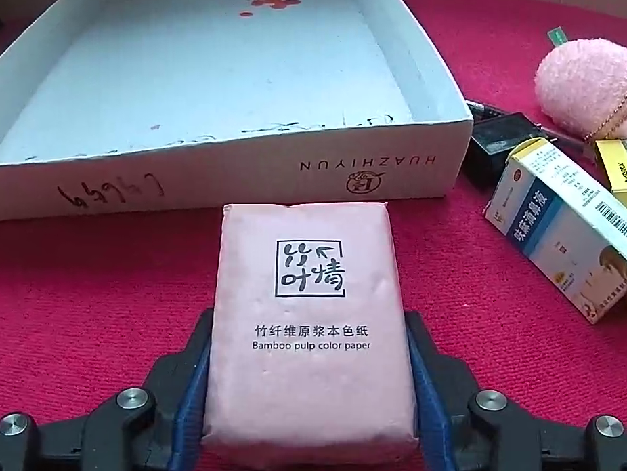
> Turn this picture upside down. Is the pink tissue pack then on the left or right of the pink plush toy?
right
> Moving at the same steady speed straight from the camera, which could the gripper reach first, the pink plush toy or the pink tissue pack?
the pink tissue pack
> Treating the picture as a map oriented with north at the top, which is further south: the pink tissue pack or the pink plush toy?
the pink tissue pack
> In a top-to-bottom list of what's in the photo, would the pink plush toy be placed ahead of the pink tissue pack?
yes
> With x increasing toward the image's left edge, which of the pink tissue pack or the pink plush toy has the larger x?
the pink tissue pack
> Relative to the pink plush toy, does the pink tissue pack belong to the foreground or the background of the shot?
the foreground
